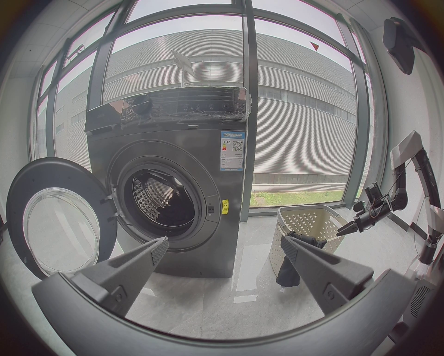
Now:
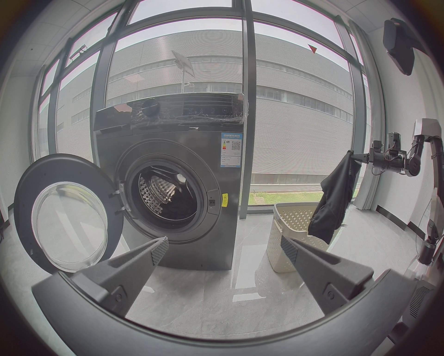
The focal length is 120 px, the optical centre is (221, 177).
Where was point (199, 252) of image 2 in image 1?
[198, 260]
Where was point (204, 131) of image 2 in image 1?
[202, 129]
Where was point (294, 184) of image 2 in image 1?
[297, 185]
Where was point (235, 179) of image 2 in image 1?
[236, 184]
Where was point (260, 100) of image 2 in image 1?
[260, 100]
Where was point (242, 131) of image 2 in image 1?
[244, 129]
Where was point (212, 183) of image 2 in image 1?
[211, 188]
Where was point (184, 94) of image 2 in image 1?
[179, 89]
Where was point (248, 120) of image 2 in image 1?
[249, 118]
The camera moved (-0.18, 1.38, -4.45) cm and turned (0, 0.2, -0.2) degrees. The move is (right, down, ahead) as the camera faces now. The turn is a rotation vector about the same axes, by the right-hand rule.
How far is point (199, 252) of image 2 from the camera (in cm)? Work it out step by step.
In image 1: (198, 260)
Lens distortion: too large to triangulate
Estimated depth ≈ 51.2 cm
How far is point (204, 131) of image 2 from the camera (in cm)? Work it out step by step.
In image 1: (202, 129)
Lens distortion: small
With the camera's turn undone = (202, 129) rotated by (0, -0.2, 0.2) degrees = (202, 129)
Shift in x = 202 - 204 = -2 px, too small to triangulate
Estimated depth ≈ 35.0 cm
